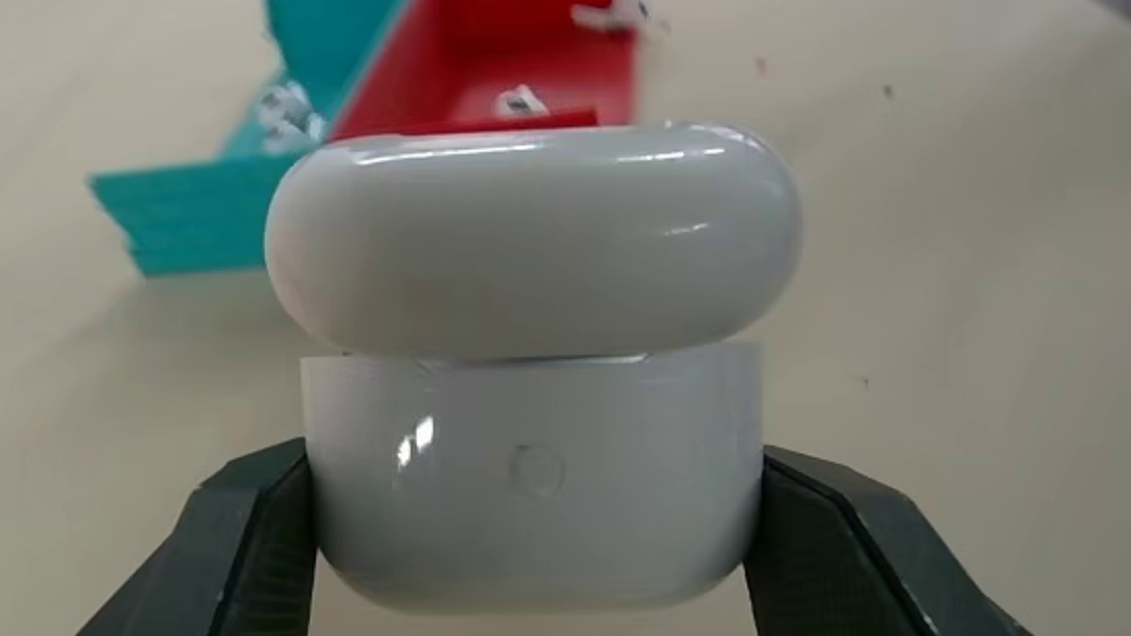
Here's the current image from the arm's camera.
> How wide is the case, for grasping purposes? Measure in mm.
27
> How long is the case in actual size? Measure in mm.
49
